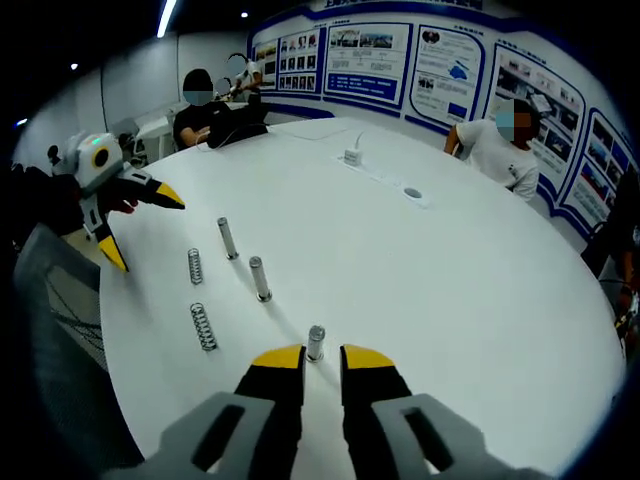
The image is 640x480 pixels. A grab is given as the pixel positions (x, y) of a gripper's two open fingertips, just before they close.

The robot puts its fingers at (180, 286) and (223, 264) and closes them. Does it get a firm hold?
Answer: No

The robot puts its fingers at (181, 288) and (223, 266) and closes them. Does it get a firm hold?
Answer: No

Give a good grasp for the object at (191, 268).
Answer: [[182, 265], [202, 250]]

